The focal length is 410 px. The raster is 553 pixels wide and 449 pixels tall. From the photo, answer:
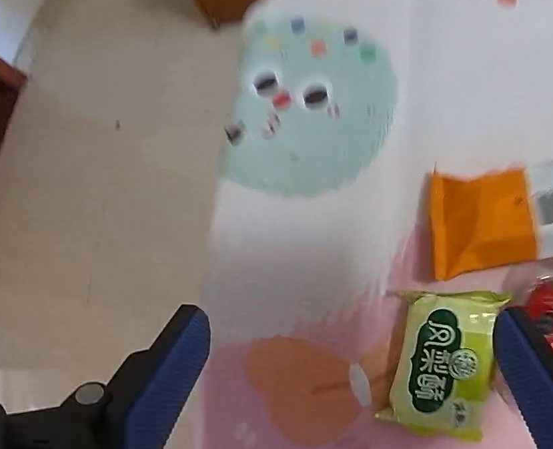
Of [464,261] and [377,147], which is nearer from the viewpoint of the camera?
[464,261]

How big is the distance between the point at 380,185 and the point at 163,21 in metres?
1.344

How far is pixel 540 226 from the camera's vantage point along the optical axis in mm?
141

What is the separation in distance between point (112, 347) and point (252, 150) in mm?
1006

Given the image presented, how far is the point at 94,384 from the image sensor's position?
0.261 feet

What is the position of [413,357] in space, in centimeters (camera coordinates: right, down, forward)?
(5.6, 5.7, 16.0)

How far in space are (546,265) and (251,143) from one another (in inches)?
6.61

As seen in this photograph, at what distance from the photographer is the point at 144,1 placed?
1.342m

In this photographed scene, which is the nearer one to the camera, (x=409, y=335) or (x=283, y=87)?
(x=409, y=335)

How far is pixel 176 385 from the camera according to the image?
9.4 cm

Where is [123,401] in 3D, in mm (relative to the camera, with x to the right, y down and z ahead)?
(-33, 36, 76)

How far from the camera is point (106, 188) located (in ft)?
3.833

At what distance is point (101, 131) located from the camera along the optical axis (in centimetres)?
123.8

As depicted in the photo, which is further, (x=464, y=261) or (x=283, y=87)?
(x=283, y=87)

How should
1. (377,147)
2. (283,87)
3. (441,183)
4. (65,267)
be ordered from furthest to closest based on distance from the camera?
1. (65,267)
2. (283,87)
3. (377,147)
4. (441,183)

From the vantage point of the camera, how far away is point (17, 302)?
4.074ft

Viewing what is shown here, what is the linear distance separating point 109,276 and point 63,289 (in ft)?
0.708

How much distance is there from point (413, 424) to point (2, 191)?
1.742m

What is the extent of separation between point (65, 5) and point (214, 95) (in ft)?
3.987

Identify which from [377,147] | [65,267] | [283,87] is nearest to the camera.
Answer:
[377,147]

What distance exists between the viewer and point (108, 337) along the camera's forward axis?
1.055m

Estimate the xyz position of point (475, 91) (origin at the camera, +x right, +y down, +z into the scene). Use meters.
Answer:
(0.103, -0.070, 0.189)

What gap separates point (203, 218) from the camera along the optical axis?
101.5 centimetres
